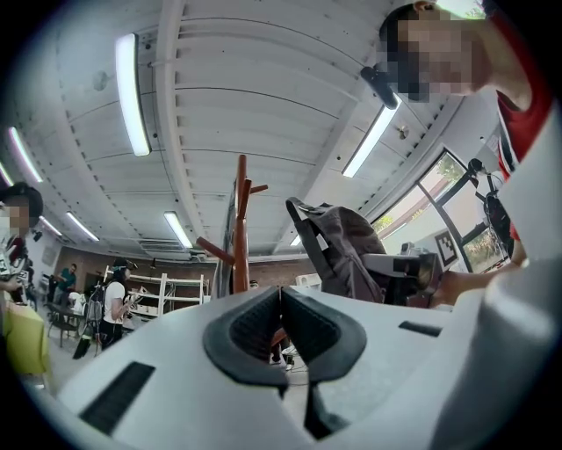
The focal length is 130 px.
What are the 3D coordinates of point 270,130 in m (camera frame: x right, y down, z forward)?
(-0.135, -1.105, 1.370)

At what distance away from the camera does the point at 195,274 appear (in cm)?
321.5

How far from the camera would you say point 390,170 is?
83.92 inches

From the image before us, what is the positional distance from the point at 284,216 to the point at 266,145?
63.45 inches

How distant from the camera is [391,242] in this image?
2.978 metres

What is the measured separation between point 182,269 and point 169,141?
3.432 meters

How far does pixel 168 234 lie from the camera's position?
264.0 centimetres

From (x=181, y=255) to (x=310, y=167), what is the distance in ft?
12.381

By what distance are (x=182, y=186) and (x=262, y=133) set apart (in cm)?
132.5

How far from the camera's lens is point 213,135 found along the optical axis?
1286mm

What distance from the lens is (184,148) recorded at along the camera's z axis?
130.1cm

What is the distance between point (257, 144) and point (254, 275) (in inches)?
132.07

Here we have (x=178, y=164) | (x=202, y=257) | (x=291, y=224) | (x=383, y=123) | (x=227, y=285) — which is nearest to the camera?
(x=227, y=285)

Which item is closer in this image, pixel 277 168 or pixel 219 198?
pixel 277 168

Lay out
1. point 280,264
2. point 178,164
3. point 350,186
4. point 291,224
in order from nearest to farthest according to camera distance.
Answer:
point 178,164 < point 350,186 < point 291,224 < point 280,264

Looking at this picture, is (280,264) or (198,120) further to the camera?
(280,264)

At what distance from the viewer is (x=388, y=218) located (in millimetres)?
3013

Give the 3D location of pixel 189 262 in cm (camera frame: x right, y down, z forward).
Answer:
(-265.4, 110.4, 329.0)

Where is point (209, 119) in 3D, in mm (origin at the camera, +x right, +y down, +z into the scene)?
(-790, -1144, 1125)

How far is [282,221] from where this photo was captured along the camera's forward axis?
9.906ft

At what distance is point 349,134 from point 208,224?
3.059 metres

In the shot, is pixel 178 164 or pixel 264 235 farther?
pixel 264 235

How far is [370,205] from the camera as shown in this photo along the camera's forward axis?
9.685ft
